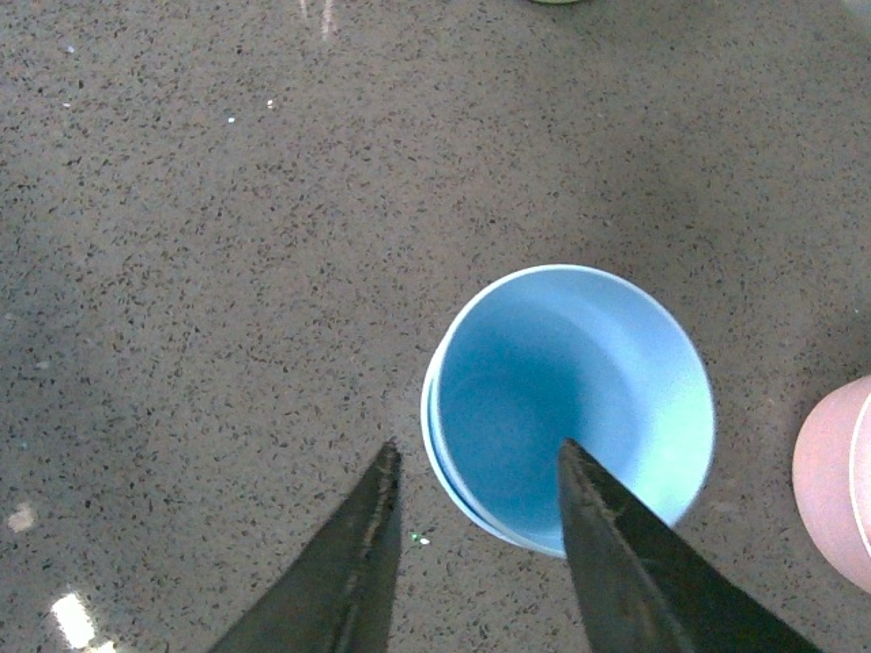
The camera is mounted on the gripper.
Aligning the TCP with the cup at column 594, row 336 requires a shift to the right.
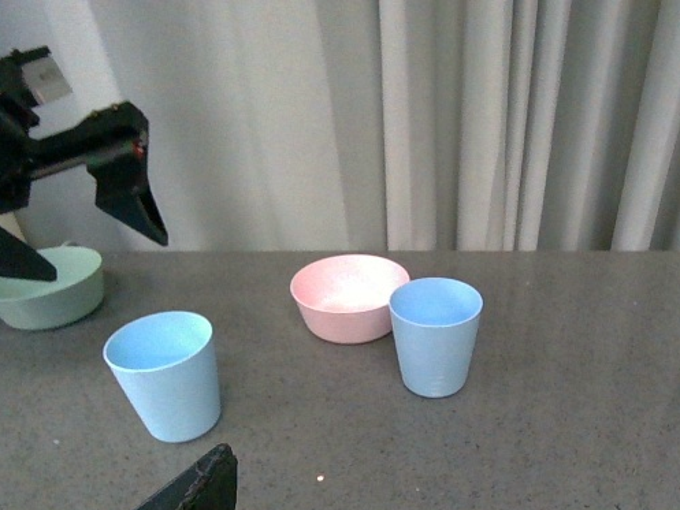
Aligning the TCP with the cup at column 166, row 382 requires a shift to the left.
